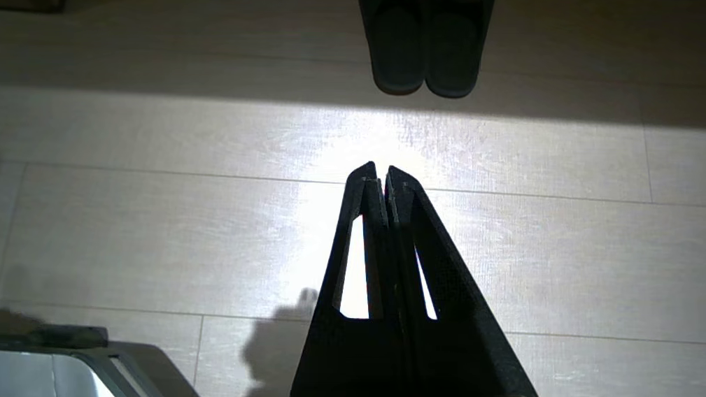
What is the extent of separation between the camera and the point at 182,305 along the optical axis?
0.609m

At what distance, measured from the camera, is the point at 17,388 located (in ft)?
1.160

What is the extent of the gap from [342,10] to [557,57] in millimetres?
351

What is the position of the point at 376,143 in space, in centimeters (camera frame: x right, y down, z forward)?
(3.3, -8.2, 67.3)

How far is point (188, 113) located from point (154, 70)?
9.1cm

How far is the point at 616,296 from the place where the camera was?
63.3cm

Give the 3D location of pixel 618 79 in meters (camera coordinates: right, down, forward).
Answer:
(0.419, -0.188, 0.712)

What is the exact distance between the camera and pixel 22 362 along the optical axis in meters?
0.357

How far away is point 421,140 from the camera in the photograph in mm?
676

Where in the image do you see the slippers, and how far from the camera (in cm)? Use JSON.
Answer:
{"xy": [427, 19], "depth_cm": 71.1}

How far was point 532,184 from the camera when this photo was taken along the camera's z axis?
0.667m

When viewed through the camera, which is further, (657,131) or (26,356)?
(657,131)

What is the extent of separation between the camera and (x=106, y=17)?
0.702m

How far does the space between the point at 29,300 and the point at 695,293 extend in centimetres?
92.3

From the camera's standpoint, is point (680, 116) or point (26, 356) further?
point (680, 116)

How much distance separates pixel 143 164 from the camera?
651 millimetres

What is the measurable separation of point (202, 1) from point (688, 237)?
821 mm
